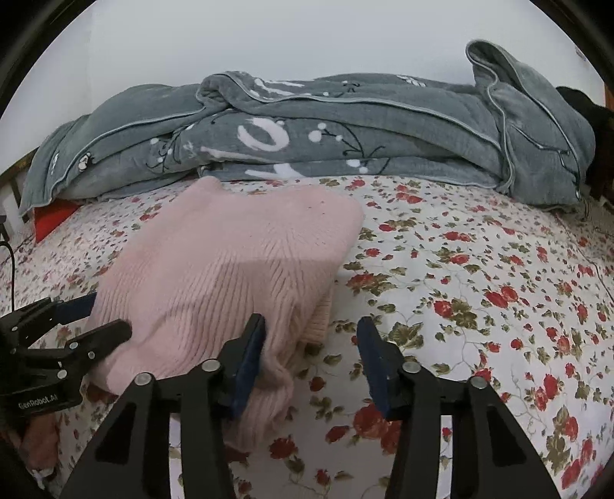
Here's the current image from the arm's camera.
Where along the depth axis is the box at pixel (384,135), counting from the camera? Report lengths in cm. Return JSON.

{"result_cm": null}

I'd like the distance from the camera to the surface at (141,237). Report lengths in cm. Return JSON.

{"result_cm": 17.9}

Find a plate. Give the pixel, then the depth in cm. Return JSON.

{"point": null, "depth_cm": null}

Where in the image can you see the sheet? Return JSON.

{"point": [479, 287]}

